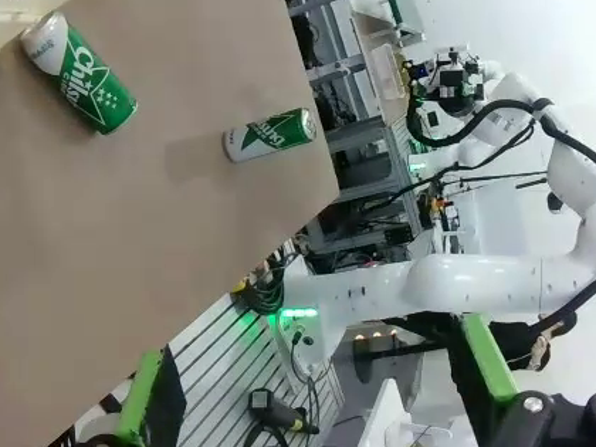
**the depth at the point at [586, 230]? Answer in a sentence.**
The depth is 0.907 m.

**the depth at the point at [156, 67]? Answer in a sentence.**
The depth is 0.727 m.

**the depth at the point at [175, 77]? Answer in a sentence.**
The depth is 0.777 m.

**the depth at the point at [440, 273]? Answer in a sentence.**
The depth is 0.957 m.

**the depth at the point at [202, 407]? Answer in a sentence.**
The depth is 0.818 m.

